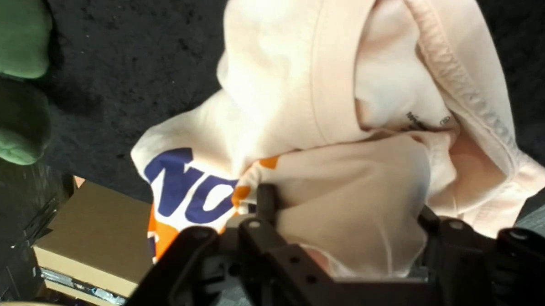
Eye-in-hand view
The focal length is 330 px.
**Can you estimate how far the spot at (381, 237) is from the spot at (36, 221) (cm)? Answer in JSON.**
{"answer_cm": 179.4}

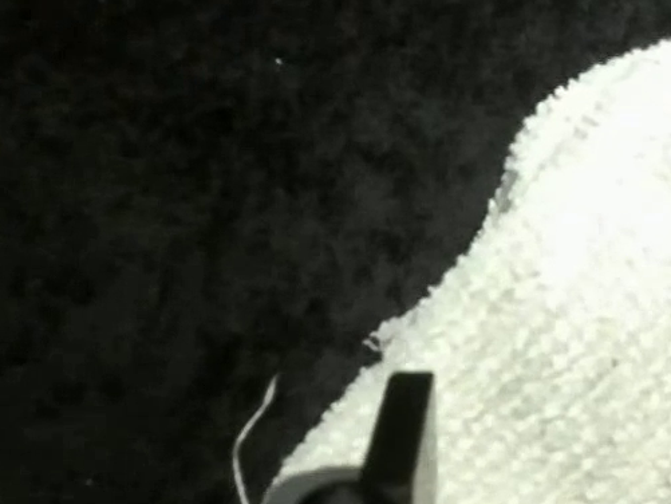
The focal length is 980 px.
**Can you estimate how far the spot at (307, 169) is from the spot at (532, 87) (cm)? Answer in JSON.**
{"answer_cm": 5.9}

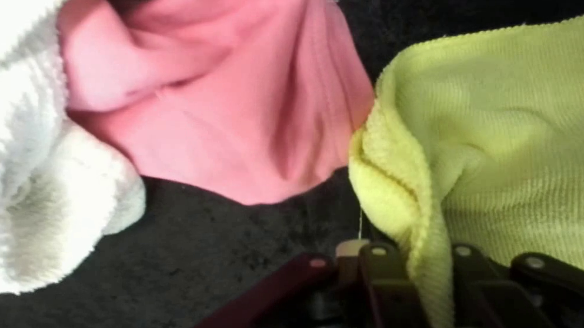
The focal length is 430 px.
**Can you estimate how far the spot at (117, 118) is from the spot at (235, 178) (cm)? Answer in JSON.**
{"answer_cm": 5.3}

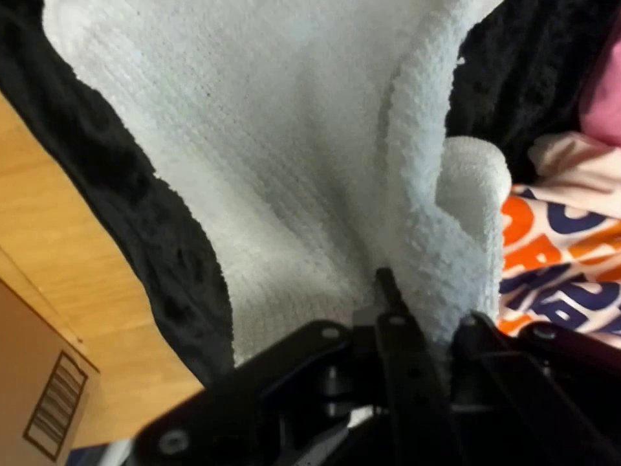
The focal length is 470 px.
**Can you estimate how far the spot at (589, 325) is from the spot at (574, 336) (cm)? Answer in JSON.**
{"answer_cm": 16.8}

